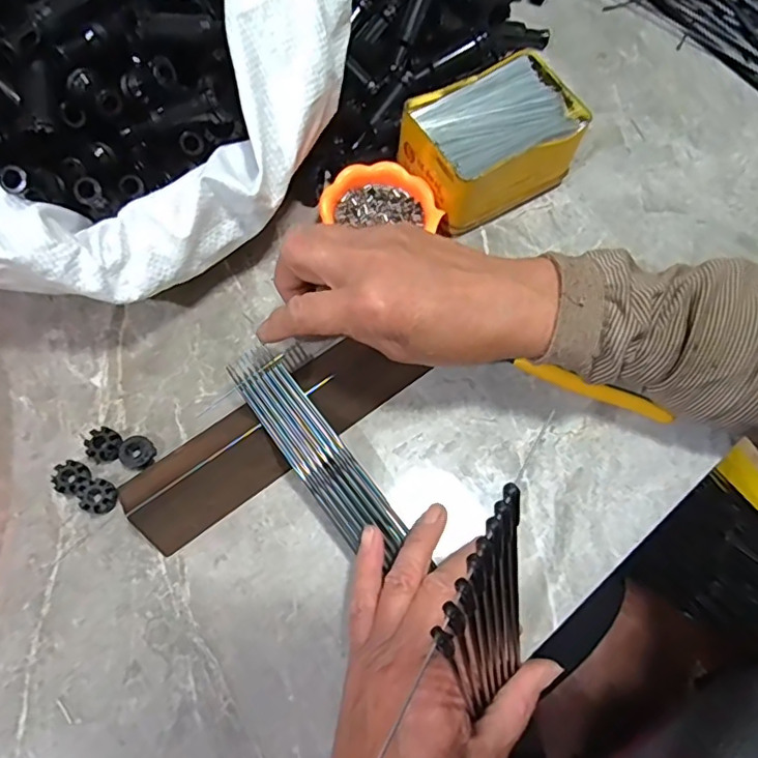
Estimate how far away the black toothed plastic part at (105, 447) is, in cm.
33.7
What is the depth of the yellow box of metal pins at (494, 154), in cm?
39.8
